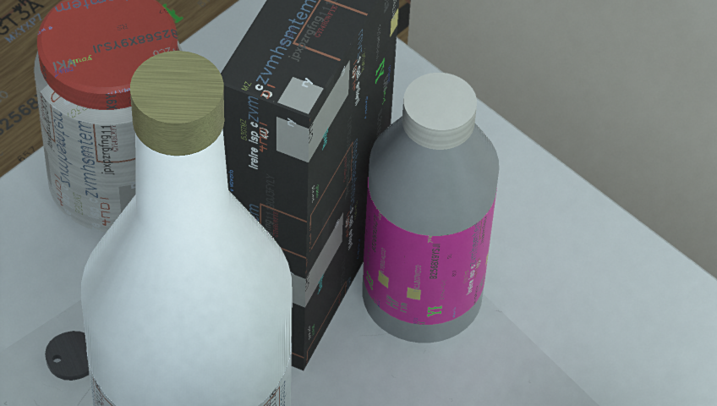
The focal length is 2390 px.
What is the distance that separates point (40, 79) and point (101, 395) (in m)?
0.206

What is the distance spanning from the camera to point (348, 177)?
3.310ft

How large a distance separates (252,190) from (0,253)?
0.176 meters

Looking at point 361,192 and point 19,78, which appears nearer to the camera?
point 361,192

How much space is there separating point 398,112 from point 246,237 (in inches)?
12.93

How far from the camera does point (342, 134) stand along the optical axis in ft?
3.190

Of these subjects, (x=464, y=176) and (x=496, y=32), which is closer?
(x=464, y=176)

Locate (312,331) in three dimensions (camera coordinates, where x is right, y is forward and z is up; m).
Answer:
(-0.020, 1.049, -0.056)

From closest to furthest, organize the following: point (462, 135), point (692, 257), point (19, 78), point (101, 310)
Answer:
1. point (101, 310)
2. point (462, 135)
3. point (692, 257)
4. point (19, 78)

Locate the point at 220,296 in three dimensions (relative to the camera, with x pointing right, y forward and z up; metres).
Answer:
(-0.048, 0.827, -0.032)

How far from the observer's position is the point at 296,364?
3.473 feet

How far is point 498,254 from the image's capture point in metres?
1.102

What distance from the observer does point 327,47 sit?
93.3cm

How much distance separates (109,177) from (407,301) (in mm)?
143

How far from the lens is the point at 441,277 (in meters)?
1.030

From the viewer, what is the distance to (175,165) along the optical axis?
77.9 centimetres

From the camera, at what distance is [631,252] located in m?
1.105
